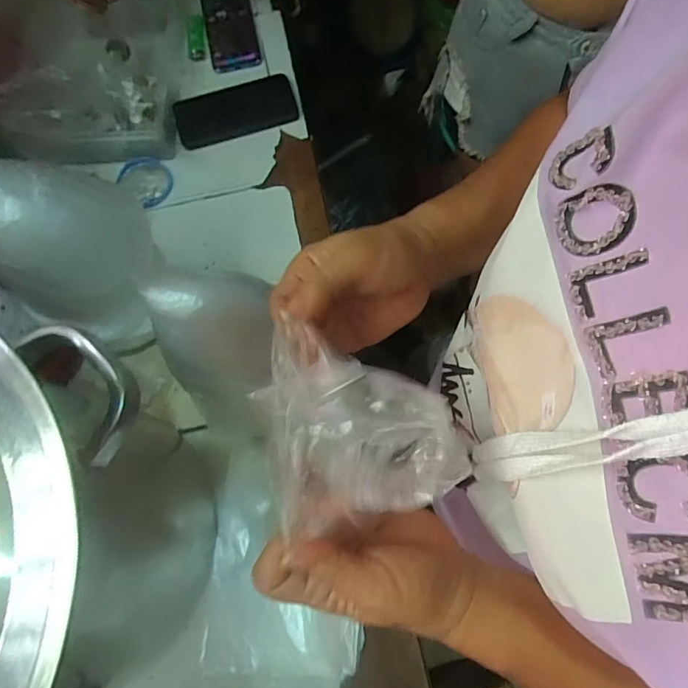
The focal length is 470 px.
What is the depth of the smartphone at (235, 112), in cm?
66.4
